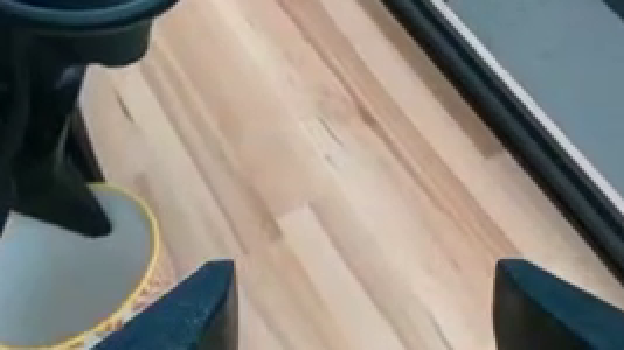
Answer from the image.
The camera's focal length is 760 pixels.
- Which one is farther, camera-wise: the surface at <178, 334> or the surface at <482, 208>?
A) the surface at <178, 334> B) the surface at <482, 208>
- B) the surface at <482, 208>
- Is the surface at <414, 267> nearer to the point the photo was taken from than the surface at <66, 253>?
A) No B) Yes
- A) No
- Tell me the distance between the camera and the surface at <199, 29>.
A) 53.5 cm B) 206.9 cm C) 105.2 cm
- A) 53.5 cm
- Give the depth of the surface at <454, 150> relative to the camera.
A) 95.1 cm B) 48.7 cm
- B) 48.7 cm
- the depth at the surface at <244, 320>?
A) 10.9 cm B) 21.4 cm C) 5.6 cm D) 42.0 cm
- D) 42.0 cm
